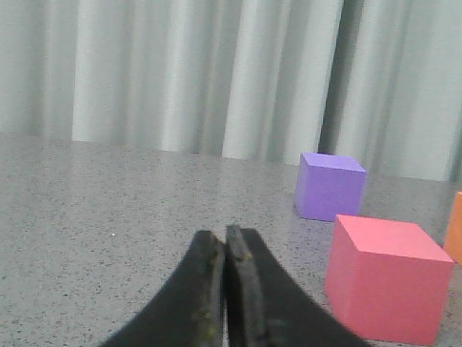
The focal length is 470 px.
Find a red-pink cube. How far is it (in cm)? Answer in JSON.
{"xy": [387, 276], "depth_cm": 29.5}
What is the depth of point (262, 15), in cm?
67.3
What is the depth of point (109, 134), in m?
0.732
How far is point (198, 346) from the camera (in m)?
0.067
